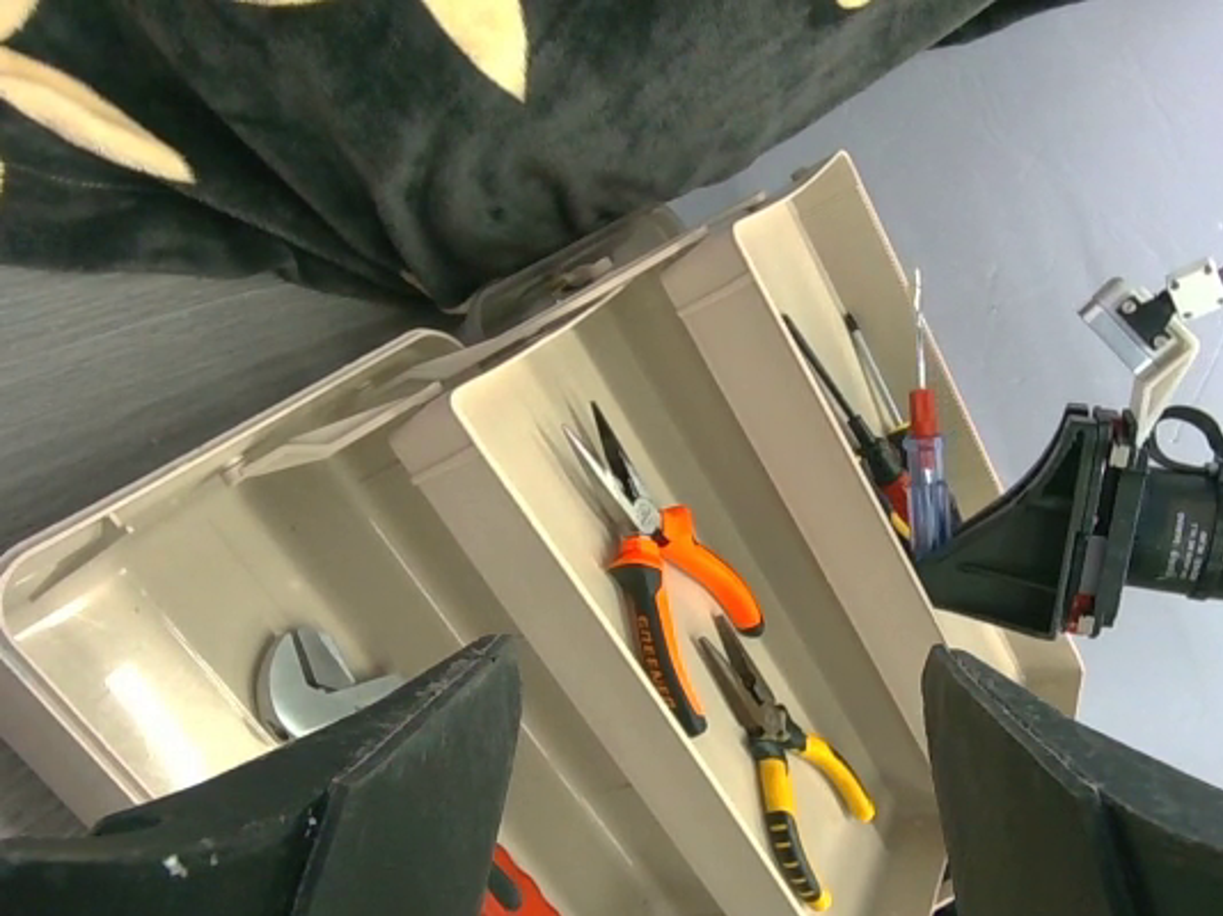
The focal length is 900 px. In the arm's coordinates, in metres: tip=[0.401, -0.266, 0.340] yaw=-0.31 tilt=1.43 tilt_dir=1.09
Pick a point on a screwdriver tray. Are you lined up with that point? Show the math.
Screwdriver tray: at (404, 509)
Spot straight below the gripper: (59, 840)
Error right in the picture ~ 0.096 m
Error up in the picture ~ 0.173 m
Picture right, in the arm's axes = (cos(yaw), sin(yaw)) = (cos(-0.31), sin(-0.31)) = (0.952, -0.305)
Picture up, in the arm's axes = (-sin(yaw), cos(yaw)) = (0.305, 0.952)
Move = error right * picture right + error up * picture up = 0.096 * (0.952, -0.305) + 0.173 * (0.305, 0.952) = (0.144, 0.135) m
Goal = tip + move = (0.401, -0.266) + (0.144, 0.135) = (0.545, -0.131) m
Distance to move = sqrt(0.144**2 + 0.135**2) = 0.197 m
Lined up (within 0.02 m)? 0.197 >= 0.02, so no
